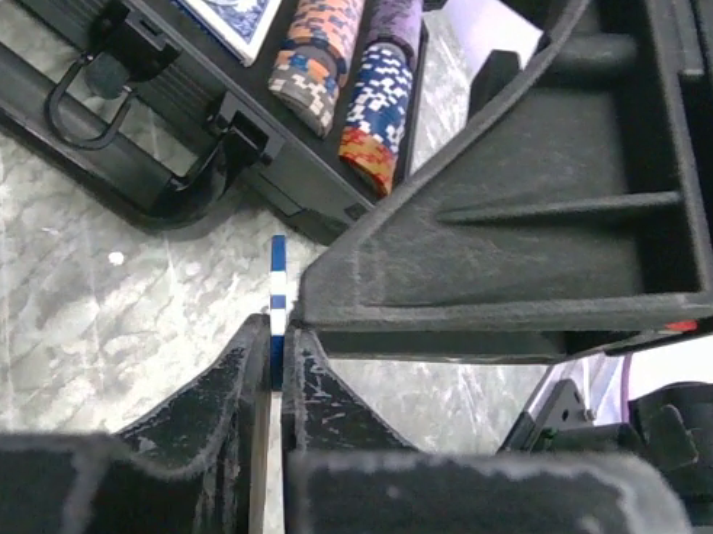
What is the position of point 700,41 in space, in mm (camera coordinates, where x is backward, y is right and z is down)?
(-149, 79, -52)

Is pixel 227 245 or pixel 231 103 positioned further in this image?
pixel 227 245

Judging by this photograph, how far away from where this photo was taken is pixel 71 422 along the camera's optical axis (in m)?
0.228

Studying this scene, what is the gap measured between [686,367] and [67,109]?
67.4 cm

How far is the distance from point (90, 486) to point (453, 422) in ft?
1.335

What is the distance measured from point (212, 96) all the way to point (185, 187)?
4.4 cm

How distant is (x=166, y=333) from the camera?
27.2 cm

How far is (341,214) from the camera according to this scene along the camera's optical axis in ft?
1.093

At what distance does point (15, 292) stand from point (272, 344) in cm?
14.9

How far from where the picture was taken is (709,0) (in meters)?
0.151

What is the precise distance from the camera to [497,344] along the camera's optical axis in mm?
174

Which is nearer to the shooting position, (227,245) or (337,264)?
(337,264)

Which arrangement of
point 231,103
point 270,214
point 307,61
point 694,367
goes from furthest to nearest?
1. point 694,367
2. point 270,214
3. point 307,61
4. point 231,103

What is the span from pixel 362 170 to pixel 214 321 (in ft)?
0.352

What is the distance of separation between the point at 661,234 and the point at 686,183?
0.012m

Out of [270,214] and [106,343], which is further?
[270,214]

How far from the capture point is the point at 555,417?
51.8cm

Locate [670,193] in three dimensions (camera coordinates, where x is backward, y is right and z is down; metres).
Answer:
(-0.133, 0.064, -0.015)

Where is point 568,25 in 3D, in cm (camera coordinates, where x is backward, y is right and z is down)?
(-14.4, 4.7, -5.5)

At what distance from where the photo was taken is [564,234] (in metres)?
0.139

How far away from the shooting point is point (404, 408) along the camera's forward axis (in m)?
0.386

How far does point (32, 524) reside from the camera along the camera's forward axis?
30 mm

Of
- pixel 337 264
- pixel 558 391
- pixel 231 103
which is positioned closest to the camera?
pixel 337 264
